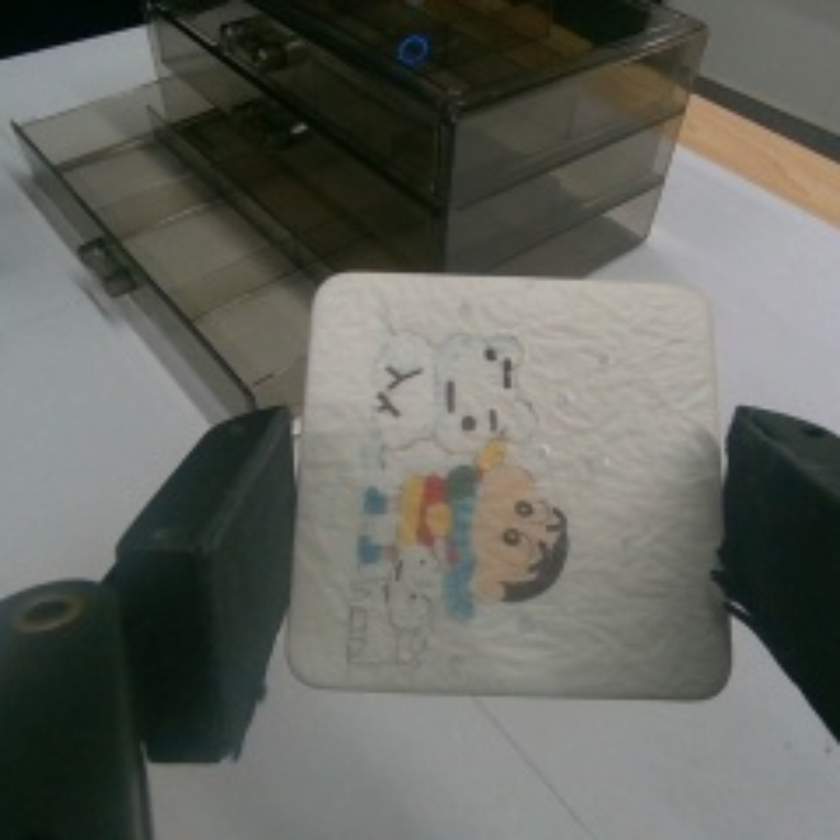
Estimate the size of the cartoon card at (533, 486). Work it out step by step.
Real size ~ 5.3 cm
Endpoints: (299, 480), (719, 491)
Size in the image = sqrt((719 - 299)**2 + (491 - 480)**2) = 420 px
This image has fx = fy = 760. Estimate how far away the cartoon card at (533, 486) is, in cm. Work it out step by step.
Depth = focal length * real size / size in the image = 760 * 5.3 / 420 = 9.6 cm
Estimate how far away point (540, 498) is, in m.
0.096
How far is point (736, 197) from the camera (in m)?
0.391
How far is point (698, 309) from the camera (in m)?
0.103
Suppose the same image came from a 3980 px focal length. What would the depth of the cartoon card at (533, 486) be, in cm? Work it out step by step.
Depth = focal length * real size / size in the image = 3980 * 5.3 / 420 = 50.2 cm
